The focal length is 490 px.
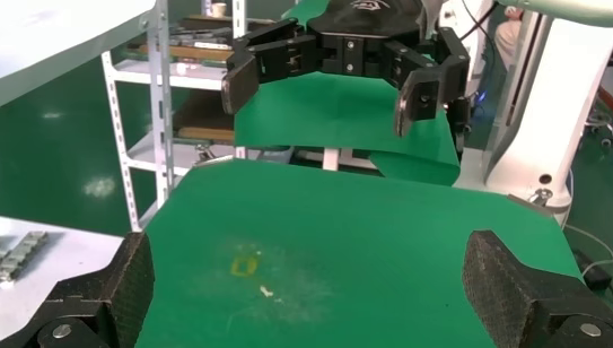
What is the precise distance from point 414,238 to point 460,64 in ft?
1.55

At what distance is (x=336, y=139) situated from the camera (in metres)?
1.62

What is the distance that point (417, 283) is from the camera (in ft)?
2.23

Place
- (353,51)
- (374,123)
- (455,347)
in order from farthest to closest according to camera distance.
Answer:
(374,123)
(455,347)
(353,51)

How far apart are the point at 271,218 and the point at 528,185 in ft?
6.05

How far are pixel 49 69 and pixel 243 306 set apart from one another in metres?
0.34

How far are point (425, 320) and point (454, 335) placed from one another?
0.04 metres

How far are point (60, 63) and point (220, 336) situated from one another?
0.34 metres

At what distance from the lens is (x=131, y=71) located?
181.3cm

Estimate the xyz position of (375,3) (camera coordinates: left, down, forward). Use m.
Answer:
(-0.051, -0.128, 0.389)

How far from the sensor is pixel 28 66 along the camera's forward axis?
0.43m

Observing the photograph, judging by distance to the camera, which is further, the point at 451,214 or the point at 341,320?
the point at 451,214

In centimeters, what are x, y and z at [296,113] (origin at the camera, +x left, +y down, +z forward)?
(3.5, -18.6, 155.6)

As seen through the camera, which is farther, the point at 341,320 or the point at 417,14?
the point at 341,320

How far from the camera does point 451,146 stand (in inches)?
62.48

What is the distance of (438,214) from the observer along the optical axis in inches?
33.23

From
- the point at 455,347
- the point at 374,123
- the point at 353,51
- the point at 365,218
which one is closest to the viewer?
the point at 353,51

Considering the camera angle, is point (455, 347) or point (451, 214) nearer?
point (455, 347)

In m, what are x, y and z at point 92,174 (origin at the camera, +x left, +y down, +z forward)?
(1.209, 0.003, 2.692)

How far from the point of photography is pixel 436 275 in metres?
0.70

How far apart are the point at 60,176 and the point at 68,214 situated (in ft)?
1.28

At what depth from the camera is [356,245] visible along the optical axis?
74.1cm

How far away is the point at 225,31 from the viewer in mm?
2227
